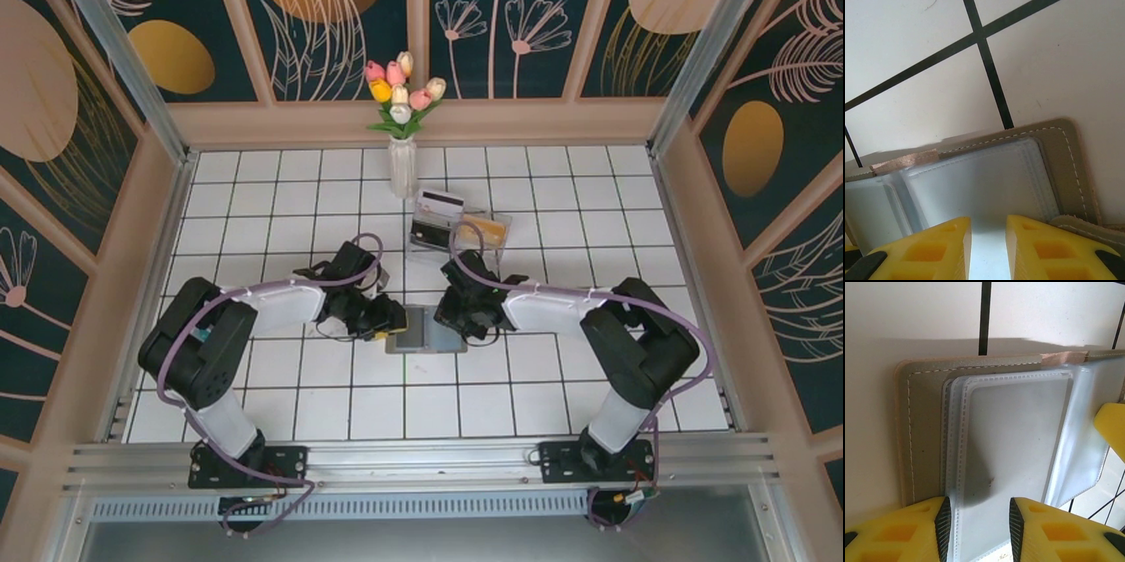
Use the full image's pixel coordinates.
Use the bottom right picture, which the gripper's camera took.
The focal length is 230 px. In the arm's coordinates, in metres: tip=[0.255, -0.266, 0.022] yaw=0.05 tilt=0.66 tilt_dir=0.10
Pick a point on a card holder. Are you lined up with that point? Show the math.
Card holder: pixel (922, 428)
Spot straight below the gripper: (976, 503)
Gap right in the image ~ -0.018 m
Gap up in the image ~ 0.038 m
Image right, in the arm's axes = (cos(yaw), sin(yaw)) = (cos(0.05), sin(0.05)) = (0.999, 0.050)
Image up, in the arm's axes = (-sin(yaw), cos(yaw)) = (-0.050, 0.999)
Move = gap right * image right + gap up * image up = -0.018 * (0.999, 0.050) + 0.038 * (-0.050, 0.999) = (-0.020, 0.037) m
Goal = tip + move = (0.255, -0.266) + (-0.020, 0.037) = (0.235, -0.229) m
Distance to move = sqrt((-0.020)**2 + 0.037**2) = 0.042 m
Lined up (within 0.02 m)? 0.042 >= 0.02, so no
